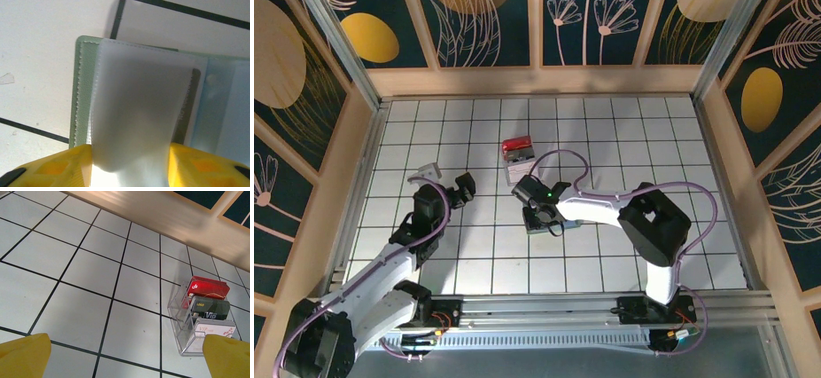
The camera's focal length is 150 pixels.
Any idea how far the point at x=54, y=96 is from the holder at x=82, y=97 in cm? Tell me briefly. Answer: My estimate is 2.3 cm.
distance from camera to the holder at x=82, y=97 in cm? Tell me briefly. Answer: Maybe 9.3 cm.
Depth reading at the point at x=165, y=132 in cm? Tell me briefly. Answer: Approximately 9.1 cm.
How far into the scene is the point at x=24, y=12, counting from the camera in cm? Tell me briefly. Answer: That's 9.6 cm.
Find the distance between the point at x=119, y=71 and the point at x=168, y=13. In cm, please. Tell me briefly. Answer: 4.5 cm
